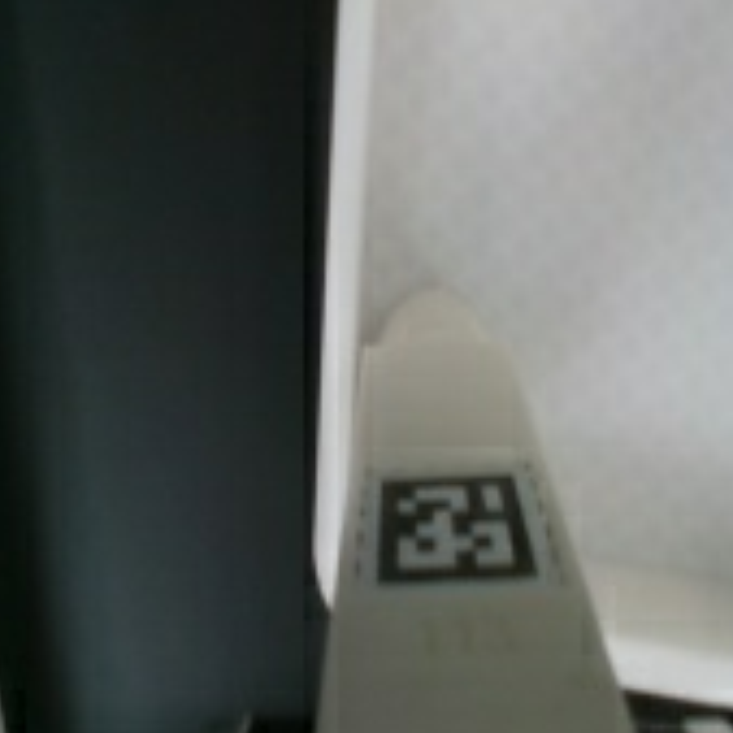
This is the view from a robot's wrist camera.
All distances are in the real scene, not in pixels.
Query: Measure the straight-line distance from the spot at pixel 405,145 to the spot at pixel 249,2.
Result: Approximately 5.1 centimeters.
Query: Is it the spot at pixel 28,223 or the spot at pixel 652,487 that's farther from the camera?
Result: The spot at pixel 28,223.
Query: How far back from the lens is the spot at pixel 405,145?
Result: Approximately 13.6 centimeters.
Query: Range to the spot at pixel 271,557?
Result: Approximately 18.5 centimeters.
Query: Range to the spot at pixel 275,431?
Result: Approximately 18.0 centimeters.
